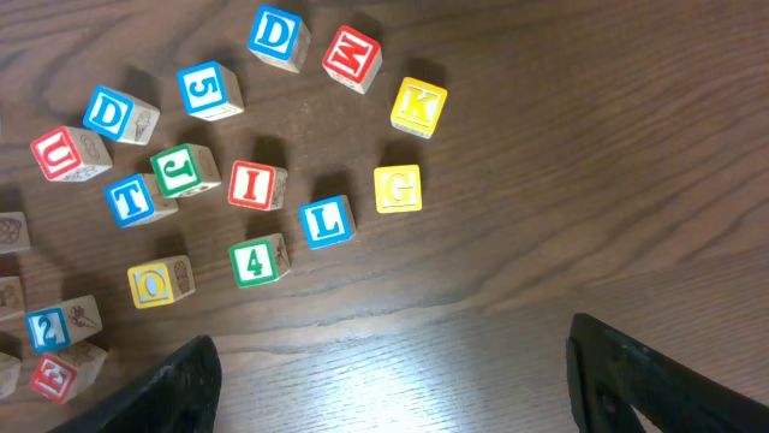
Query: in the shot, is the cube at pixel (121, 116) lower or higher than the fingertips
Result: higher
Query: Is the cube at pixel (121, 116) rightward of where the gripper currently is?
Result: no
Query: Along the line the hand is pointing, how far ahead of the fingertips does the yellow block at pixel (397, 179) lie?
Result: around 17.5 cm
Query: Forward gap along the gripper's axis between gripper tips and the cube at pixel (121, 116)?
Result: around 20.0 cm
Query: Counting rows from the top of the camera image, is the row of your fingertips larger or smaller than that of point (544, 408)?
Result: smaller
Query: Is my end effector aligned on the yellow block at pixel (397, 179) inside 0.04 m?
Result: yes
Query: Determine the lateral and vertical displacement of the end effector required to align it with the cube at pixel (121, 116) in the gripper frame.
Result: left 18.1 cm, then up 2.2 cm
